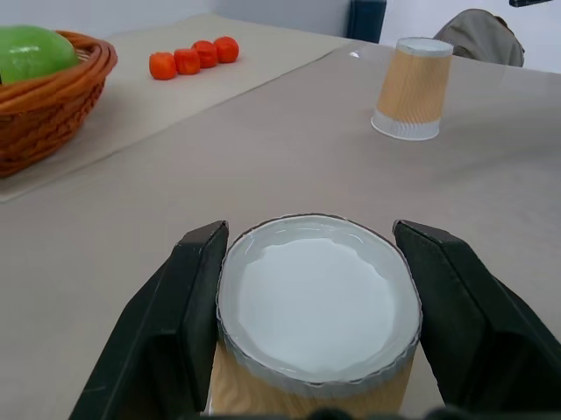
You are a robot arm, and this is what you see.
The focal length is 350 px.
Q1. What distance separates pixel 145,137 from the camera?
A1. Around 33.5 cm.

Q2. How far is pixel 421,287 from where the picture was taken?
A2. Roughly 8.3 cm.

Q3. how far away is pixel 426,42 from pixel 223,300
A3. It's about 34.0 cm.

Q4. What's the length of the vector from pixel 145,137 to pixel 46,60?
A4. That's roughly 10.4 cm.

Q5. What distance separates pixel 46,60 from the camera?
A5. About 30.2 cm.

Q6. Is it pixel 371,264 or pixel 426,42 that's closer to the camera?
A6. Pixel 371,264 is nearer.

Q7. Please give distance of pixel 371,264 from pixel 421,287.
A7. Best guess: 1.3 cm.

